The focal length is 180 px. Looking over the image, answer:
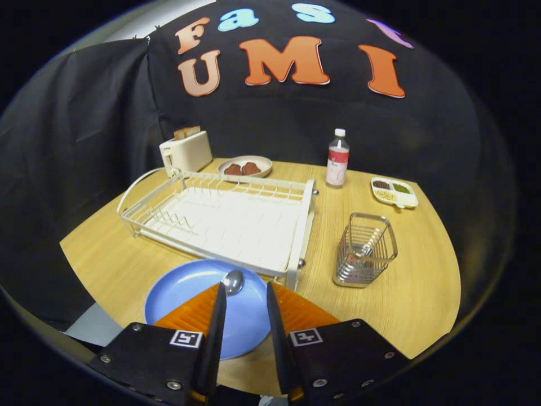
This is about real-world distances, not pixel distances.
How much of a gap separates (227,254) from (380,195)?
438 millimetres

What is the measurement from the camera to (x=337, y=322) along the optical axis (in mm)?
76

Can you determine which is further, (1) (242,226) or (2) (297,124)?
(2) (297,124)

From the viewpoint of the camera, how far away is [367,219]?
27.5cm

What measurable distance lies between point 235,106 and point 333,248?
0.721 metres

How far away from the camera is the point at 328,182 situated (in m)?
0.530

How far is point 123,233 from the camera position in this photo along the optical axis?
0.362 meters

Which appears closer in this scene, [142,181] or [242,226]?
[242,226]

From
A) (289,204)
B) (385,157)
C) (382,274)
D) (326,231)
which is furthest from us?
(385,157)

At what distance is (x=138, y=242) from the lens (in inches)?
13.34

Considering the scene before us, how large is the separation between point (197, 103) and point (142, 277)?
2.814 ft

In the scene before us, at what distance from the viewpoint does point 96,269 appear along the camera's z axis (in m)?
0.250

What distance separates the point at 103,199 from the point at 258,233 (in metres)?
0.896

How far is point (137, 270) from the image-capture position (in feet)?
0.892

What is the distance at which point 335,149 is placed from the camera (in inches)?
18.23

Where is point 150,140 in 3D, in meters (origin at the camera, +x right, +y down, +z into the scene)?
(-0.640, -0.406, 0.801)

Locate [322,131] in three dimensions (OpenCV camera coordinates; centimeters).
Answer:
(20.5, -31.0, 63.5)
